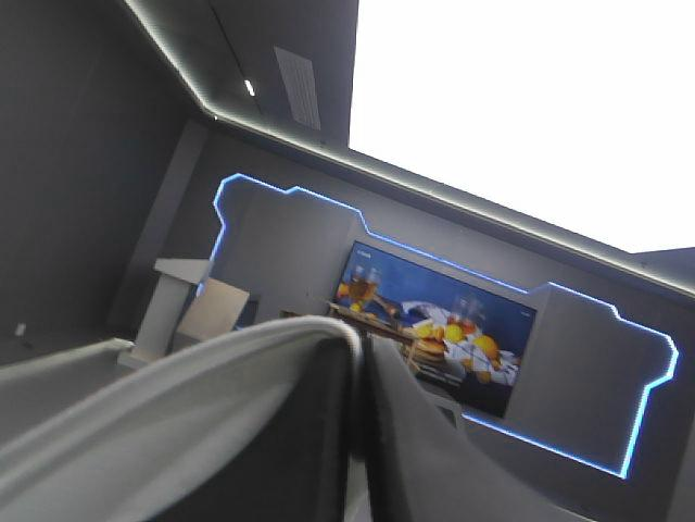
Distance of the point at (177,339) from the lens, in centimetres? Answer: The depth is 432.8 centimetres.
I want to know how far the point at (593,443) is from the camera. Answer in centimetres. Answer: Estimated at 485.5 centimetres.
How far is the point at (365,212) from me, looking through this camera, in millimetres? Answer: It's 5218 millimetres away.
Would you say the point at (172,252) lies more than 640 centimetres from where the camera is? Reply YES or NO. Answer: NO.
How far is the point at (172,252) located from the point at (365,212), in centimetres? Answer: Just about 188.6 centimetres.
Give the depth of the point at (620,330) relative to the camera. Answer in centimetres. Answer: About 507.1 centimetres from the camera.
